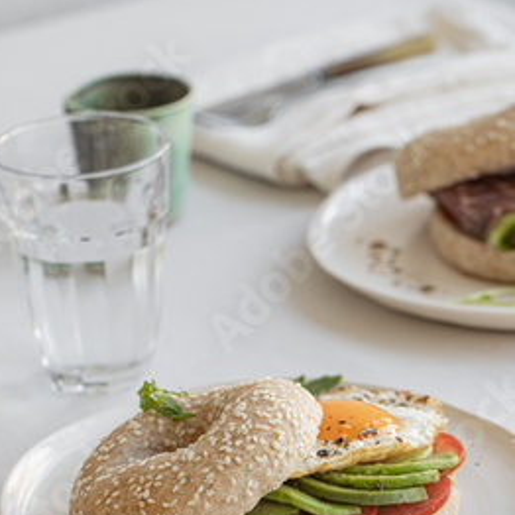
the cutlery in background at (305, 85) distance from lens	108.0 cm
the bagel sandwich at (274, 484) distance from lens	61.1 cm
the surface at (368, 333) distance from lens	82.6 cm
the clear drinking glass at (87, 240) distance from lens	79.3 cm
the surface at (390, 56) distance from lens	111.4 cm
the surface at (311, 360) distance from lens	80.1 cm
